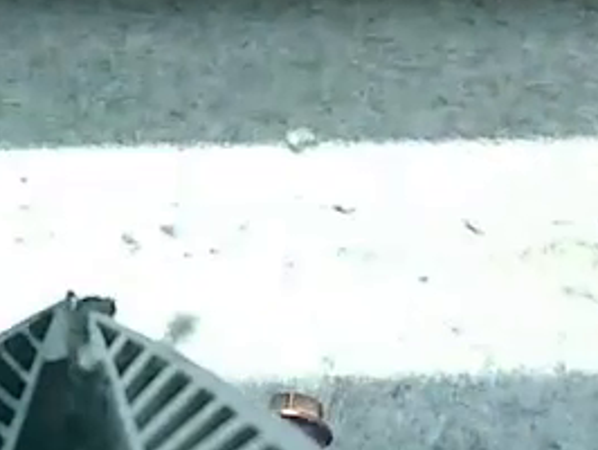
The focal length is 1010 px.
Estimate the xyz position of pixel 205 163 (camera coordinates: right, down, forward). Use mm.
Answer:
(-31, -21, 344)

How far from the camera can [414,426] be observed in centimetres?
29.0

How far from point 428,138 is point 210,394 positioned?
27.5 cm

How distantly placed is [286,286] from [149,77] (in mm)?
104

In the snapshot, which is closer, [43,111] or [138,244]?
[138,244]

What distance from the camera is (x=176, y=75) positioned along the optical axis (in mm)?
372

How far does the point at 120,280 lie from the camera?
0.304 m

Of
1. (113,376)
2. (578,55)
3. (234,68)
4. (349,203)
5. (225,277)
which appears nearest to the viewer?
(113,376)

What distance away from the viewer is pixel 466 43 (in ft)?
1.359

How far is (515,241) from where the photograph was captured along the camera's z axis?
34.5 centimetres

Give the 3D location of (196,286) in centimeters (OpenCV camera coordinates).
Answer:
(-3.1, 1.9, 30.7)

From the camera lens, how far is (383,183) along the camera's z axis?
353 mm

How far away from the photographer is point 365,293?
318 mm

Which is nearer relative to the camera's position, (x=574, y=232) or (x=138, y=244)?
(x=138, y=244)

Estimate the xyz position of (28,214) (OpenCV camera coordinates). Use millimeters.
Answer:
(-85, -3, 314)

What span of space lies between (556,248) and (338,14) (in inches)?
5.22

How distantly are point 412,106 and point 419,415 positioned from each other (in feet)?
0.433

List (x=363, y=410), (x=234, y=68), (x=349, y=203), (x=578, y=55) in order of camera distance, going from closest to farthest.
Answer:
(x=363, y=410) < (x=349, y=203) < (x=234, y=68) < (x=578, y=55)

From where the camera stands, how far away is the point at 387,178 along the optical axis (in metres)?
0.354

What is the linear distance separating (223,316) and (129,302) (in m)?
0.028

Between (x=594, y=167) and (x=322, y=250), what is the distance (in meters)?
0.111

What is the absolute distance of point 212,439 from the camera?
0.331 feet

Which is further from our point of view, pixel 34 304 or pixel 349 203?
pixel 349 203
